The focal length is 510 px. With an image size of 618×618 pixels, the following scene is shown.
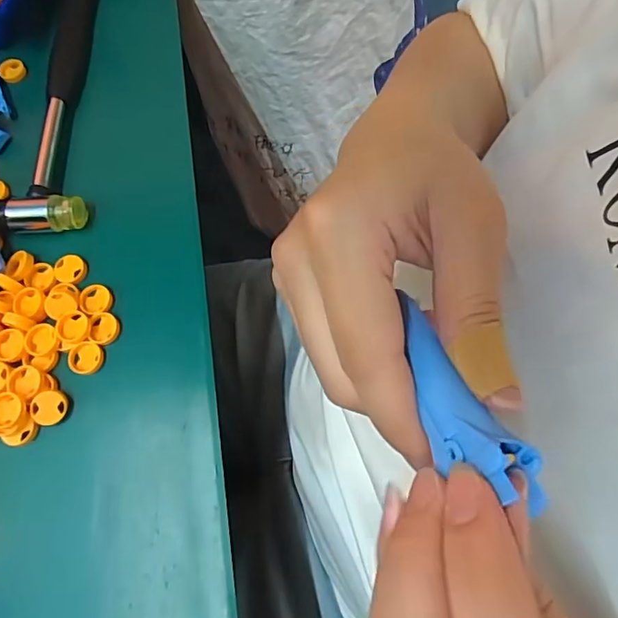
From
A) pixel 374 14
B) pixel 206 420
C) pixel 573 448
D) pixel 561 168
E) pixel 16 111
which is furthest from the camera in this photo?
pixel 374 14

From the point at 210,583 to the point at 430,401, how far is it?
18.3 centimetres

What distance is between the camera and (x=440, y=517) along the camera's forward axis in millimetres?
132

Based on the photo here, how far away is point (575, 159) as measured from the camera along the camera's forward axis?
21.9cm

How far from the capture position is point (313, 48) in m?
0.470

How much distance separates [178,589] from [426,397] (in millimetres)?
192

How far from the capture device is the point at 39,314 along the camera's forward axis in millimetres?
306

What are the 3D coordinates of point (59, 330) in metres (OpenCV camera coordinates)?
(-0.152, 0.012, 0.299)

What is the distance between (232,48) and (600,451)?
45.4 centimetres

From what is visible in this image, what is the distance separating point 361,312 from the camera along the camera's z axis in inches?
5.82

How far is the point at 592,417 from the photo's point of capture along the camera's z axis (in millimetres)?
198

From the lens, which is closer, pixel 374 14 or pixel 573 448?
pixel 573 448

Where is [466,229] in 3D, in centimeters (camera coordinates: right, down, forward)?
(4.8, -2.5, 15.8)

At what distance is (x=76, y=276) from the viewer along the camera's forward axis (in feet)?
1.034

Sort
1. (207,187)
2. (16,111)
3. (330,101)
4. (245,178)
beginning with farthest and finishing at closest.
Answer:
(207,187), (245,178), (330,101), (16,111)

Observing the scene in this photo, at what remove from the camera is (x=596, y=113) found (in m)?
0.212

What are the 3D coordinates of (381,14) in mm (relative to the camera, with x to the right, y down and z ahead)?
(73, -297, 485)

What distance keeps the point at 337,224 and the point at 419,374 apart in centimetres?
5.2

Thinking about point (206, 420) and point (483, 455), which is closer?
point (483, 455)

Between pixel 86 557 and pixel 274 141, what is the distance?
46.8cm

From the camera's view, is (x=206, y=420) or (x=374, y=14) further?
(x=374, y=14)

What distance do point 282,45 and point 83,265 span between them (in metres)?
0.289

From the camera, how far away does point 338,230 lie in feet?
0.487
